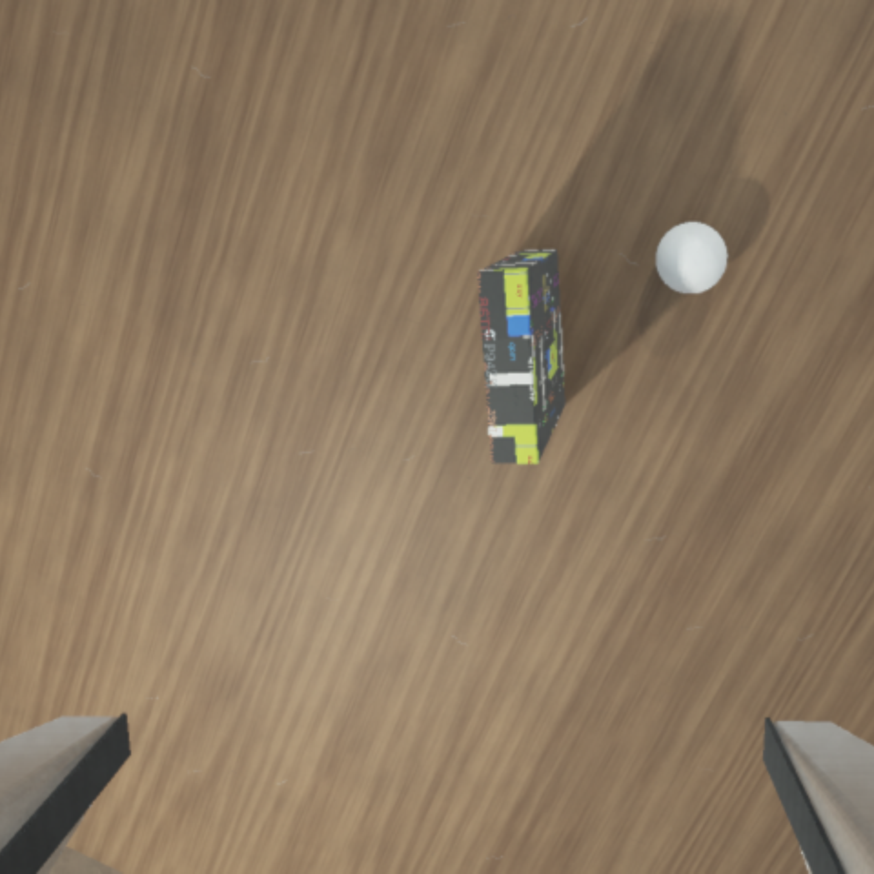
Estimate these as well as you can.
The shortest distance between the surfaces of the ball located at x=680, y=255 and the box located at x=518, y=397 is 6 cm.
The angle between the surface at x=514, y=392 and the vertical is 90°.
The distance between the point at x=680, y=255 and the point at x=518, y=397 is 13 cm.
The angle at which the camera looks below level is 68°.
